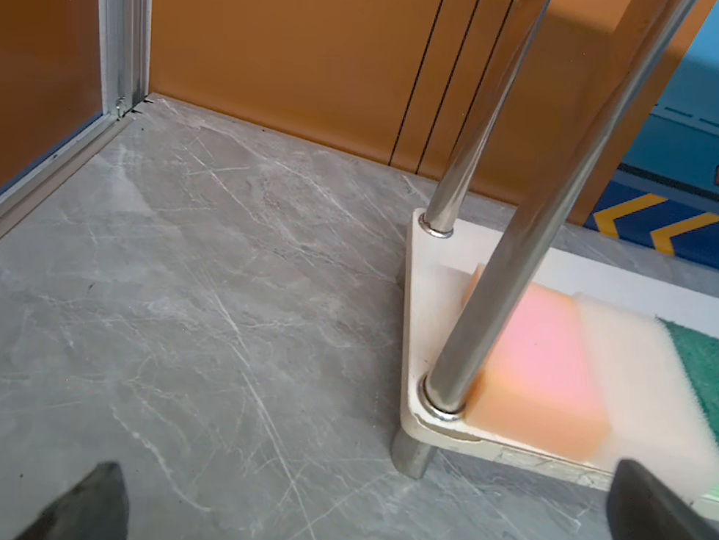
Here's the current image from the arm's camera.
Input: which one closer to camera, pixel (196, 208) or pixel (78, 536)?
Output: For pixel (196, 208) versus pixel (78, 536), closer to the camera is pixel (78, 536).
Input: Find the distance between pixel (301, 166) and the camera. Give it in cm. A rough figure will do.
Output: The distance between the lens and pixel (301, 166) is 55 centimeters.
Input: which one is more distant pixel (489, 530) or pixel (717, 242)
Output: Looking at pixel (489, 530) and pixel (717, 242), the one further back is pixel (717, 242).
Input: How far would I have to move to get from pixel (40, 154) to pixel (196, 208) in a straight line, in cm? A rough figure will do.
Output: In the real scene, pixel (40, 154) and pixel (196, 208) are separated by 16 centimeters, point to point.
